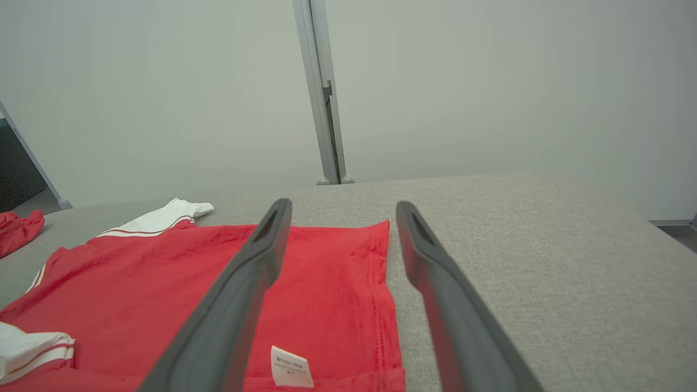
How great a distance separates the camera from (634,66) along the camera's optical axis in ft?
1.778

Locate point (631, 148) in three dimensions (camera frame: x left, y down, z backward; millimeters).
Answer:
(-704, -107, -623)

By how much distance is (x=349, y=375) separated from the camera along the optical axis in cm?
17.3

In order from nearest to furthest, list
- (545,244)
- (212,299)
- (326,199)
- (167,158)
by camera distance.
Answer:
1. (212,299)
2. (545,244)
3. (326,199)
4. (167,158)

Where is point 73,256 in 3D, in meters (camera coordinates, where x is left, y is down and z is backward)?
(0.351, 0.082, -0.324)

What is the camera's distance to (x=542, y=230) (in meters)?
0.287

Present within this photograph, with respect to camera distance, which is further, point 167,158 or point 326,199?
point 167,158

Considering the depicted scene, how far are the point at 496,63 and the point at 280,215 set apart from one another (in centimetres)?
66.9

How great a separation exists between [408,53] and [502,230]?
1.522 ft

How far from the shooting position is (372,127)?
0.680 meters

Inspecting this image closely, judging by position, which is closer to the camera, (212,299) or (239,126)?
(212,299)

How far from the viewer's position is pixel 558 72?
571mm

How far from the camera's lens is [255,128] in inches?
28.05

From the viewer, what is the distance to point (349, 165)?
29.02 inches

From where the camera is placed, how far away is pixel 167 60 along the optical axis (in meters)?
0.653

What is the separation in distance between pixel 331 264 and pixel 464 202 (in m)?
0.207

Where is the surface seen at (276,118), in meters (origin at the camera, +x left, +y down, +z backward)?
(0.183, -0.193, -0.694)

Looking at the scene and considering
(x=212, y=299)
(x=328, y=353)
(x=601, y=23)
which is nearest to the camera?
(x=212, y=299)

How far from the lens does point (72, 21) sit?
2.054ft

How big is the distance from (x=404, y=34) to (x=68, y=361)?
0.706 metres

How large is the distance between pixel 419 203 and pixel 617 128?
2.037 ft

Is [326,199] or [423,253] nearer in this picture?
[423,253]

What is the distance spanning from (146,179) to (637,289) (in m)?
1.085
